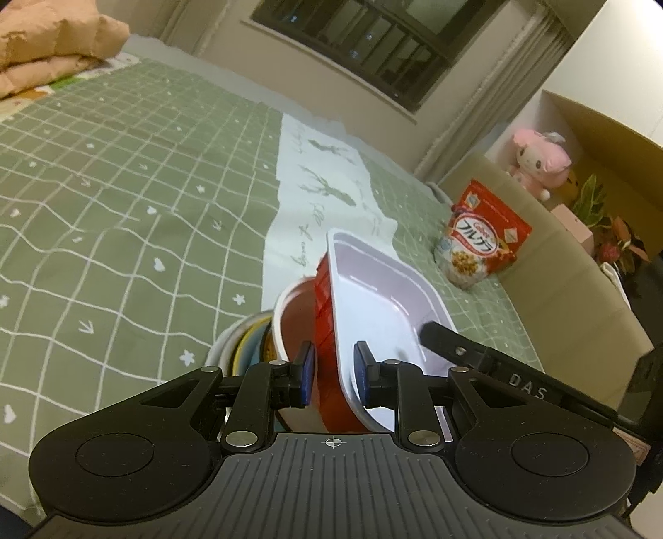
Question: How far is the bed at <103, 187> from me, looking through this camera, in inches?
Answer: 11.9 in

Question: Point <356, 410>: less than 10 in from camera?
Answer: Yes

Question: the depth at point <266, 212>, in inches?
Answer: 17.0 in

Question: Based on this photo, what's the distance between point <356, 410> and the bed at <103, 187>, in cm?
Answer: 38.9 cm

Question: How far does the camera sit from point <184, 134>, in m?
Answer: 0.501 m

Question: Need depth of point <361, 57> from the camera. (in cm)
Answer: 181.6 cm

